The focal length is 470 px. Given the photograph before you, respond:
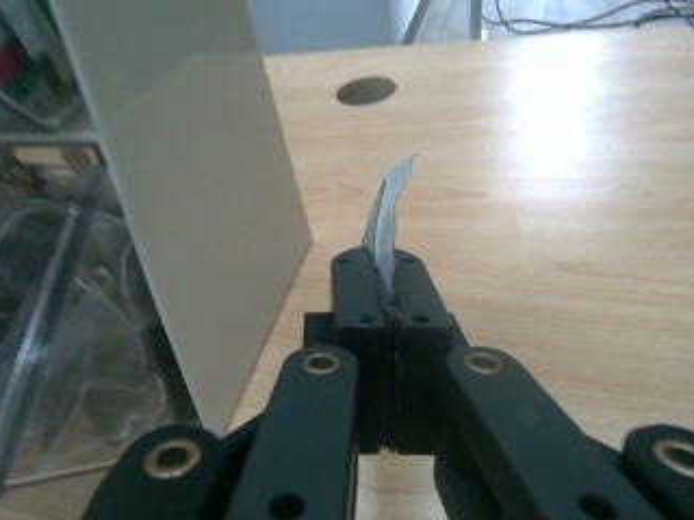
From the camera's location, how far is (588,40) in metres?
0.385

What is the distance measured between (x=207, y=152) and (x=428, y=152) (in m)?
0.181

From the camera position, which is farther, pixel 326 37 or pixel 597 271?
pixel 326 37

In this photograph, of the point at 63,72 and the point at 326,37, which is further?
the point at 326,37

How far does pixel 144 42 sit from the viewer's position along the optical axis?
0.133 metres

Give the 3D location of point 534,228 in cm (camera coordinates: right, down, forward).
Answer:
(9.8, -1.6, 24.9)

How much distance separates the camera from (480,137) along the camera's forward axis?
12.41 inches

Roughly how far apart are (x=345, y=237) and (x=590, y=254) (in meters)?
0.125

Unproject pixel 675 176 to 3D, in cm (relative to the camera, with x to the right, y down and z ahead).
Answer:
(17.7, -4.5, 25.8)

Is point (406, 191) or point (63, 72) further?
point (406, 191)

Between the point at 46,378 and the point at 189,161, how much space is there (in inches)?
3.12

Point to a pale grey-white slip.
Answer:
[389,213]

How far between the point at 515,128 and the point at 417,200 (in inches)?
3.68

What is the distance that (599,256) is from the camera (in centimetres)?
22.9

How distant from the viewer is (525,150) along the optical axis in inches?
11.68

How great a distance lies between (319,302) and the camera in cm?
23.9

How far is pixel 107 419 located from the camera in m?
0.151

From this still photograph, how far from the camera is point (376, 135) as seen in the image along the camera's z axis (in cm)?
34.0
